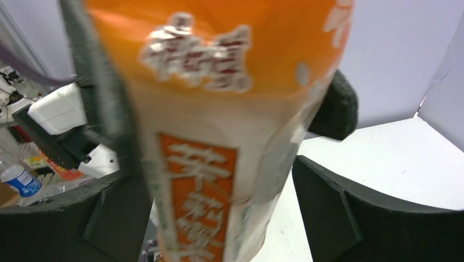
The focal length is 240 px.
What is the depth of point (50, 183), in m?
0.779
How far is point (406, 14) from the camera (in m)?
0.567
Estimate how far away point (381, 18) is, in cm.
56.5
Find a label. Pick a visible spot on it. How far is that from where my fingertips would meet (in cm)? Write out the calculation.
Where the fingertips would meet: at (225, 159), depth ≈ 14.9 cm
Label: at (28, 185), depth ≈ 64.7 cm
Ahead = object depth - fingertip depth = 64.7 - 14.9 = 49.8 cm
Right of the fingertips ≈ -55.4 cm
Down from the fingertips ≈ 13.4 cm
Straight-line distance = √(ahead² + right² + down²) = √(49.8² + (-55.4)² + 13.4²) = 75.7 cm
